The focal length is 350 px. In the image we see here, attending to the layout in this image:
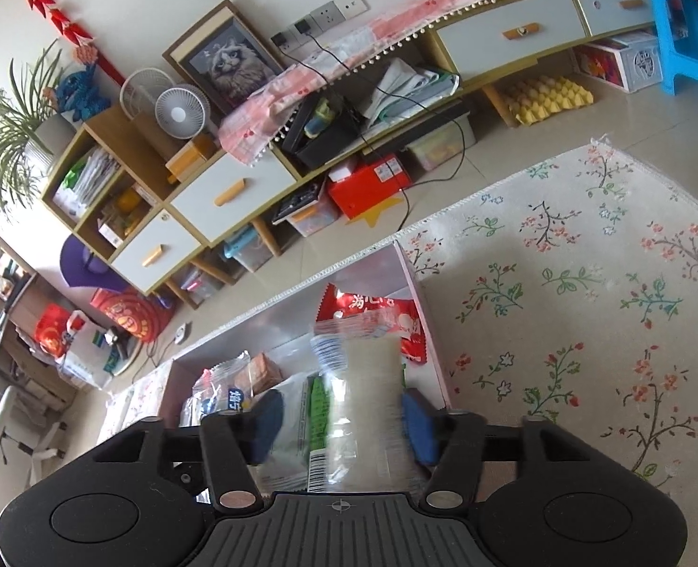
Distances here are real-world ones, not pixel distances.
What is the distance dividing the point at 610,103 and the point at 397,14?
677mm

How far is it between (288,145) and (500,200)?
74.5 centimetres

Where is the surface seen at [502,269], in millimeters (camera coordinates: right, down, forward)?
(109, -11, 235)

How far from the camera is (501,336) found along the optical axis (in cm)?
20.3

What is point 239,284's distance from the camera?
4.005 ft

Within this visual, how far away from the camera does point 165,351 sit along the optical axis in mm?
1236

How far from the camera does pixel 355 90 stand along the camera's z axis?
90.5 cm

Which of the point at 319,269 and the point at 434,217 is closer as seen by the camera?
the point at 434,217

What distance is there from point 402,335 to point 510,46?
0.931m

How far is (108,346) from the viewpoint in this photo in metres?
1.495

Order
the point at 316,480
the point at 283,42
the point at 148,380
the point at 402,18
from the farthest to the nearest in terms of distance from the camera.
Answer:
the point at 283,42, the point at 402,18, the point at 148,380, the point at 316,480

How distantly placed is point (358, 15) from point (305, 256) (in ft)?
2.682

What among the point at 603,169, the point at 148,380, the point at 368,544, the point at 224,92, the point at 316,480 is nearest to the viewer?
the point at 368,544

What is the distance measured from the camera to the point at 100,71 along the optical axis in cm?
84.8

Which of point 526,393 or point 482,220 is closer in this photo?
point 526,393

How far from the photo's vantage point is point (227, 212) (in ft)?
3.353

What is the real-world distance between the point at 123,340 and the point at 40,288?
67.1 cm

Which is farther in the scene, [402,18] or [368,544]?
[402,18]

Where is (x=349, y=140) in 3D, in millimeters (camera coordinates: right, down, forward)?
(3, -389, 902)

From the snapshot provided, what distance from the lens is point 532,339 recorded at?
189mm

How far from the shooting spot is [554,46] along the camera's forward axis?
70.3cm

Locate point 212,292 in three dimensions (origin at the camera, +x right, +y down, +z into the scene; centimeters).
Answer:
(-52.0, 3.0, 127.6)

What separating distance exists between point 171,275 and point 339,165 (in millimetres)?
737
